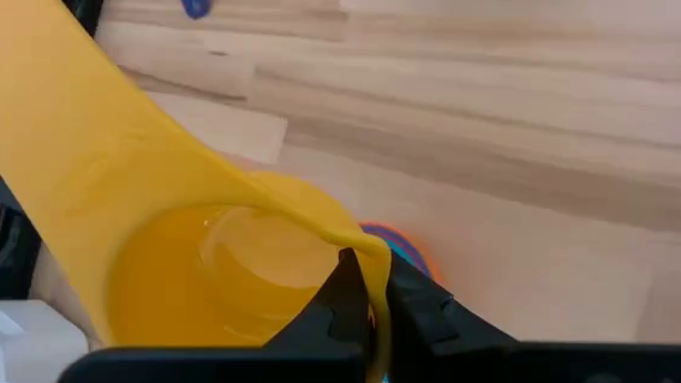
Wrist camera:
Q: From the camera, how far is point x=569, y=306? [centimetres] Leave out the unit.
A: 23.3
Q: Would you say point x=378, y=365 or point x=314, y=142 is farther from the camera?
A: point x=314, y=142
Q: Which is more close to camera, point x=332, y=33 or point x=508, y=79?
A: point x=508, y=79
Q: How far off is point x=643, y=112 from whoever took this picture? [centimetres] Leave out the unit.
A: 22.9
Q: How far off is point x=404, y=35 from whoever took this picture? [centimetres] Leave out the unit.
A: 29.9
